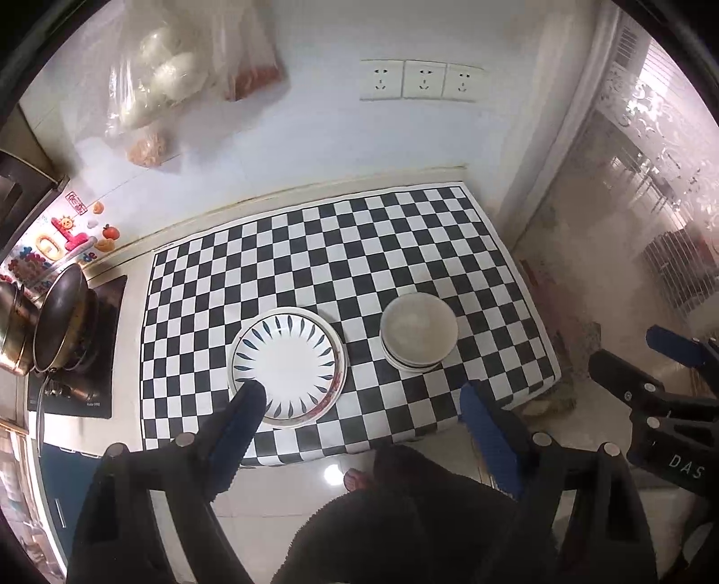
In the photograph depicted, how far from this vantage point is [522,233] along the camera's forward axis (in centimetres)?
60.9

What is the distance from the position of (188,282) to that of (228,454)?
0.593 meters

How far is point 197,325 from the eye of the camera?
1.622 ft

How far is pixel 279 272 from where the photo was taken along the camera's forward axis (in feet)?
1.775

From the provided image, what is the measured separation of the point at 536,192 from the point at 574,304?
0.267m

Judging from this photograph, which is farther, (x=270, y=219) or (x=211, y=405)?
(x=270, y=219)

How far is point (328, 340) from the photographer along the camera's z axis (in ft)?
1.428

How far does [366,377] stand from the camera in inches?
17.78

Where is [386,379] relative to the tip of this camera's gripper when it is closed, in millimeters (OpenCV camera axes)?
(43, 88, 318)

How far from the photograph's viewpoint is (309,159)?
530 millimetres

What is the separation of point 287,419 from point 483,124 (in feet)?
2.404

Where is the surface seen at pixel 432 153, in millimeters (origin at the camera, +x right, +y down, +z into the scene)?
(171, -367, 571)

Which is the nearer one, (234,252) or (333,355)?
(333,355)

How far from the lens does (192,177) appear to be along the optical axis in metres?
0.471

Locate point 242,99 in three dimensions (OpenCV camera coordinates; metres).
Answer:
(-0.214, -0.373, 0.355)

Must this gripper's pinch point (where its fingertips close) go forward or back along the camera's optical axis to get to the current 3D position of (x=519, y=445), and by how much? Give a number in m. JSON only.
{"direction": "back", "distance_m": 0.063}

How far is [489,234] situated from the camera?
58.2 centimetres

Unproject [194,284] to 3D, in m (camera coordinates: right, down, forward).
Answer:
(-0.373, -0.049, 0.535)

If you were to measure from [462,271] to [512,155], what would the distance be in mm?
298

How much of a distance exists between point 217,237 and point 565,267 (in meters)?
0.821

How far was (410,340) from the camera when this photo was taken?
1.295 ft

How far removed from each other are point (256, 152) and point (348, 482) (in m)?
1.188

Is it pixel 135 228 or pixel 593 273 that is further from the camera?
pixel 135 228

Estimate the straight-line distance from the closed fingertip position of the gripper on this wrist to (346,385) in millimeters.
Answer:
331

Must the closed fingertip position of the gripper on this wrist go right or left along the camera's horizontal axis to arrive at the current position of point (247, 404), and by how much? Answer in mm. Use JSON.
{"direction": "left", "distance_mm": 43}
